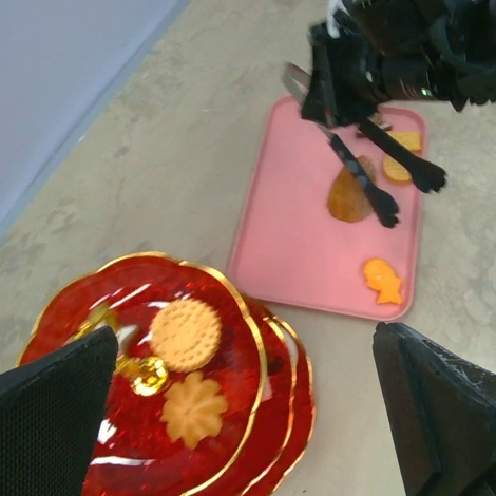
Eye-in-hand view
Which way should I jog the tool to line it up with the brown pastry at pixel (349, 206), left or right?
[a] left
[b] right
b
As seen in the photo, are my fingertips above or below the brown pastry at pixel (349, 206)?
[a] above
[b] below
b
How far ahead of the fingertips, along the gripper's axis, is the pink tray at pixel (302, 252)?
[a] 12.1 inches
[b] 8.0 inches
a
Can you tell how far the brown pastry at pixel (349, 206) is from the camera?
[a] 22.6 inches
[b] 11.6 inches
a
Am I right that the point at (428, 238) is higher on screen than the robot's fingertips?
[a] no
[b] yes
b
